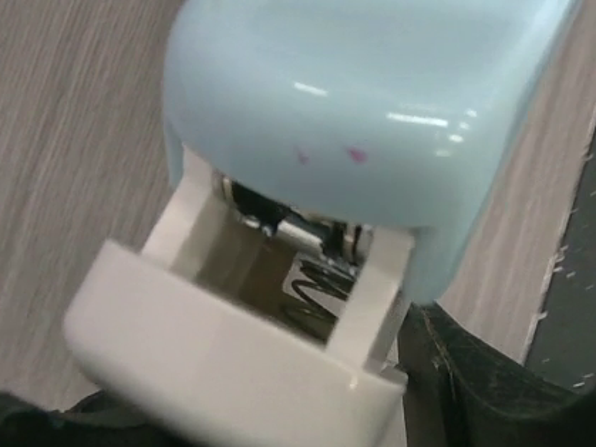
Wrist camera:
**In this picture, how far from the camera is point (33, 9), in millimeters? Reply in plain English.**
The distance between the lens and point (33, 9) is 238 millimeters.

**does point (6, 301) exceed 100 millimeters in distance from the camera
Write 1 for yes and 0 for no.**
1

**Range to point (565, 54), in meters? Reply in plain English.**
Point (565, 54) has a depth from the camera of 0.252 meters.

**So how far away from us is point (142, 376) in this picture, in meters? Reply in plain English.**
Relative to the camera, point (142, 376) sits at a depth of 0.055 meters.

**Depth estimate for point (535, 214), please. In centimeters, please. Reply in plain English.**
Point (535, 214) appears at a camera distance of 24.8 centimeters.

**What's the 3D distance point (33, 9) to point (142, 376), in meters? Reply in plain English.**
Point (33, 9) and point (142, 376) sit about 0.229 meters from each other.

